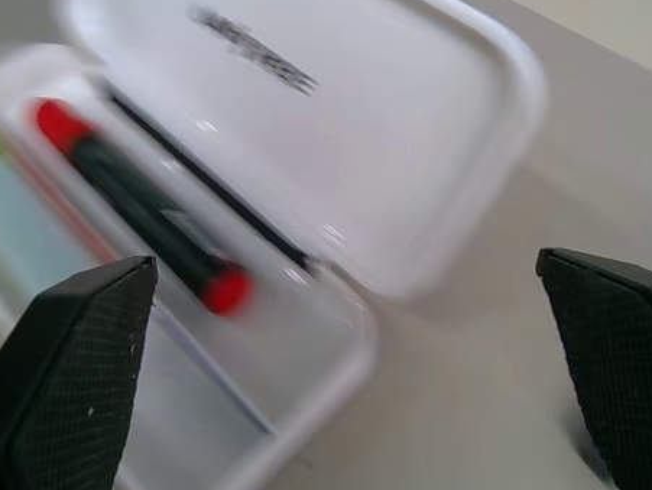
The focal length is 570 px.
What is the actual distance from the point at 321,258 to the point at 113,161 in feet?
0.31

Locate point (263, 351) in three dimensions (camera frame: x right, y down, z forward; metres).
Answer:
(-0.022, 0.037, 0.199)

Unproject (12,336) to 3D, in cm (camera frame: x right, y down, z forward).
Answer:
(-3.8, 1.1, 6.7)

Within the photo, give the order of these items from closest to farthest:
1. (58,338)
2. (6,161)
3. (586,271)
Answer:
1. (58,338)
2. (586,271)
3. (6,161)

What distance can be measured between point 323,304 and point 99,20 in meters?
0.17

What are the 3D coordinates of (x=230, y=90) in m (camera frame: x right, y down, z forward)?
(-0.039, -0.063, 0.229)

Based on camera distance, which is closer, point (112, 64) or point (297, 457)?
point (297, 457)

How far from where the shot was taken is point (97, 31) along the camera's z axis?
261 mm

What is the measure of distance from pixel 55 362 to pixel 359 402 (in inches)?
5.42

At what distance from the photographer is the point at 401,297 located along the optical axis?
207 millimetres

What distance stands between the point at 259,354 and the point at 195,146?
0.10 m

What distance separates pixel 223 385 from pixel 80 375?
0.13 m

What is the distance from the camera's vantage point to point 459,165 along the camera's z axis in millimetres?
182

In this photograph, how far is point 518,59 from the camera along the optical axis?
6.73 inches

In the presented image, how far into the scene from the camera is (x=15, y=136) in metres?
0.25

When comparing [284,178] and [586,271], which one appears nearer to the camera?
[586,271]

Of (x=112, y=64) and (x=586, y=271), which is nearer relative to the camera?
(x=586, y=271)

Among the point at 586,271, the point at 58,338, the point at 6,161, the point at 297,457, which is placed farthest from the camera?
the point at 6,161

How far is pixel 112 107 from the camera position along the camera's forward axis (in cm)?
26.1

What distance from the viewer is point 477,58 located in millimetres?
169

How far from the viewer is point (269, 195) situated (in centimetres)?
23.0

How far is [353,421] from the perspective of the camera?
186 mm
